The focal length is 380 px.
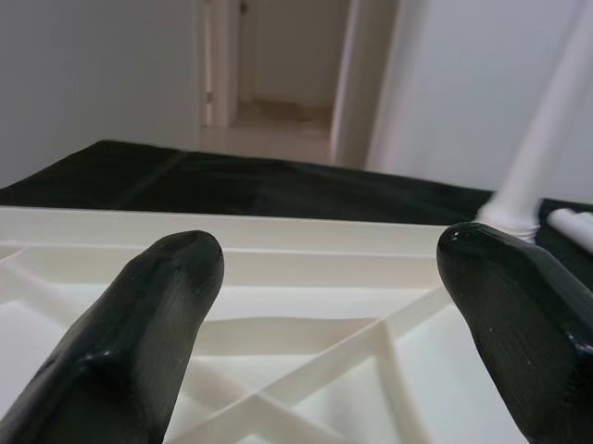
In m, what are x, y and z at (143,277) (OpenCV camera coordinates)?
(-0.029, 0.010, 0.069)

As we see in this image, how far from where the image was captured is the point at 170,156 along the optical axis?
0.513 m

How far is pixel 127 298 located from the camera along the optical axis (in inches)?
2.51

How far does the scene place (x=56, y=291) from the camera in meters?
0.253

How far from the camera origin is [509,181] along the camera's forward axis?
32.9 cm

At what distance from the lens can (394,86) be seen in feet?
2.272

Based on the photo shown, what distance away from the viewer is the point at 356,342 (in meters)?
0.234

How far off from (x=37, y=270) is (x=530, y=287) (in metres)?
0.297

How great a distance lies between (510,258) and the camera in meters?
0.075

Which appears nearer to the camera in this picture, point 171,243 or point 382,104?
point 171,243

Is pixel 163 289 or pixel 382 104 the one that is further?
pixel 382 104

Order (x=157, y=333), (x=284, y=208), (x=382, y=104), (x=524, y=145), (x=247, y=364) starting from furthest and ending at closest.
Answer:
(x=382, y=104), (x=284, y=208), (x=524, y=145), (x=247, y=364), (x=157, y=333)

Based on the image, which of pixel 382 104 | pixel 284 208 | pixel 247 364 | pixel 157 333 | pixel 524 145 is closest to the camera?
pixel 157 333

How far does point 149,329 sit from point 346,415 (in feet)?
0.576

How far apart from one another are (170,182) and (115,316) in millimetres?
401

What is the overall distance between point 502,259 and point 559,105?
282 mm

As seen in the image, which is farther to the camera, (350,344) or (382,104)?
(382,104)

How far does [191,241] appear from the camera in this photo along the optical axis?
0.086m

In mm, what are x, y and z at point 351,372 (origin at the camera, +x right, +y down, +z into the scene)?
(31, 91, 227)

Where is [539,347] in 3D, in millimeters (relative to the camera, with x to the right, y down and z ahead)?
(41, 21, 64)

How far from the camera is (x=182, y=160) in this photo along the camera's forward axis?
503 millimetres

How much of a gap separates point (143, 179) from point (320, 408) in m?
0.340

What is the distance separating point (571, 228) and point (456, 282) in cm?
43.0
